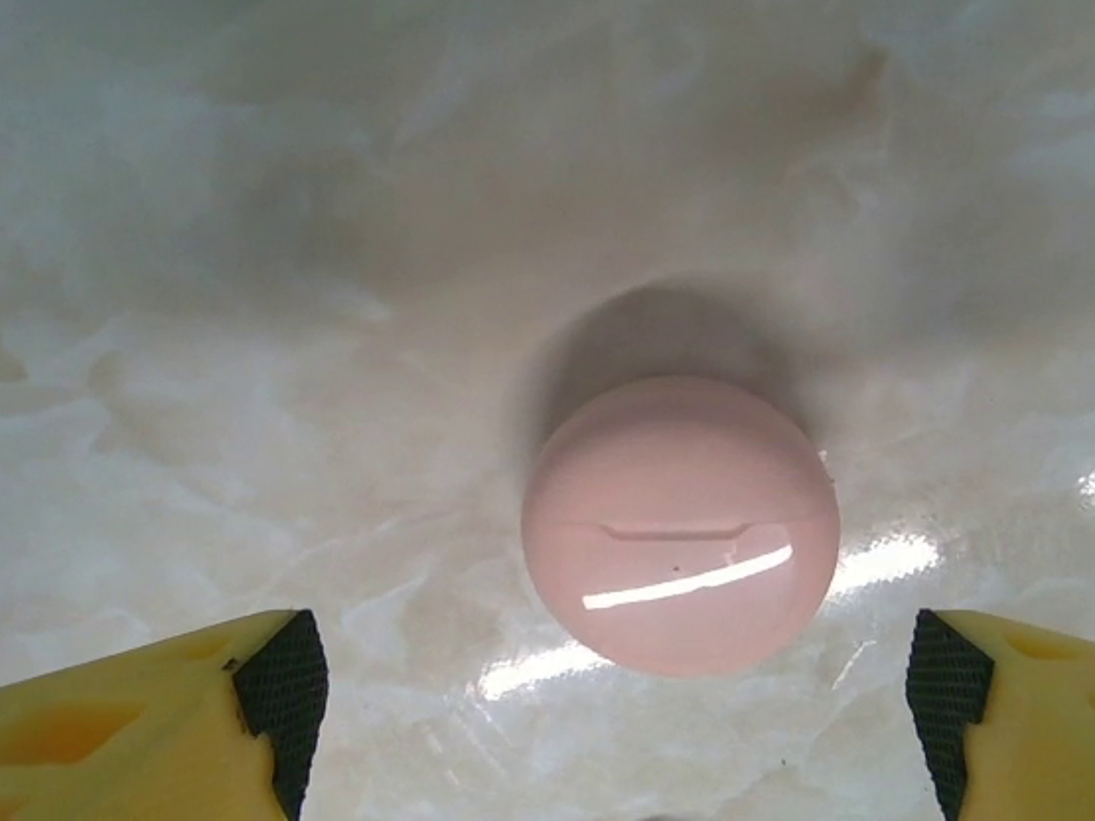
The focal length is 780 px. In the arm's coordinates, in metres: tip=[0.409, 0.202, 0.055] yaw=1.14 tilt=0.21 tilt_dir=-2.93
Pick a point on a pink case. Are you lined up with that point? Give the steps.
Pink case: pixel (681, 525)
Going straight down, the gripper lands at: (636, 554)
Offset right in the picture ≈ 0.006 m
Offset up in the picture ≈ 0.005 m
Picture right, in the arm's axes = (cos(yaw), sin(yaw)) = (cos(1.14), sin(1.14)) = (0.418, 0.909)
Picture up, in the arm's axes = (-sin(yaw), cos(yaw)) = (-0.909, 0.418)
Move = offset right × picture right + offset up × picture up = 0.006 × (0.418, 0.909) + 0.005 × (-0.909, 0.418) = (-0.002, 0.008) m
Goal = tip + move = (0.409, 0.202) + (-0.002, 0.008) = (0.407, 0.210) m
Distance to move = √((-0.002)² + 0.008²) = 0.008 m
Lined up (within 0.02 m)? 0.008 < 0.02, so yes
